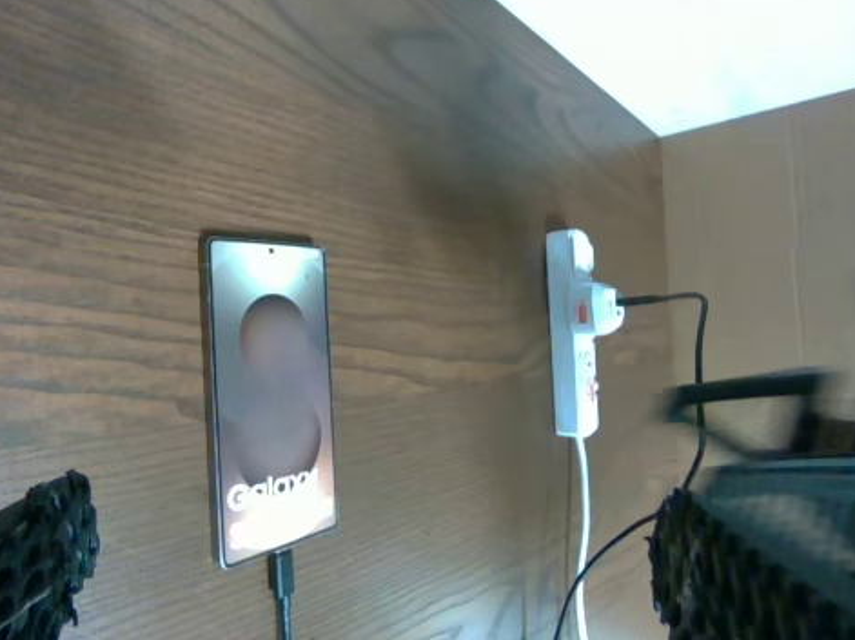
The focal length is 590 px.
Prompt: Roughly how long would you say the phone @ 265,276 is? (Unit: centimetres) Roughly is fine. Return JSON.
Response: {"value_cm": 16}

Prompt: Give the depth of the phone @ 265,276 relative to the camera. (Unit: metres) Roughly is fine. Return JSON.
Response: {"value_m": 0.31}

